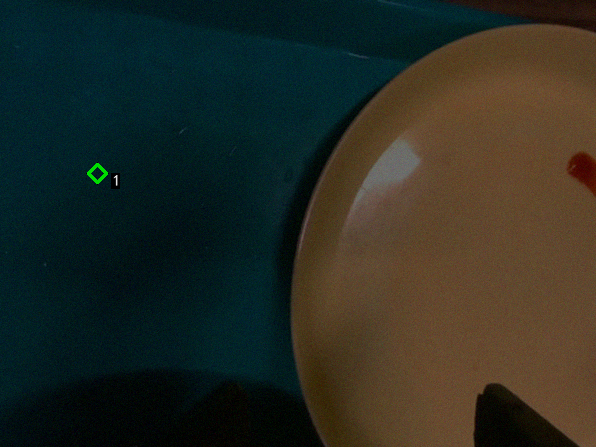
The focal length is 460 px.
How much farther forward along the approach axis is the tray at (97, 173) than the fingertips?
Approximately 6.3 cm.
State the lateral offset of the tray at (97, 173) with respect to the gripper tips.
8.1 cm to the left.
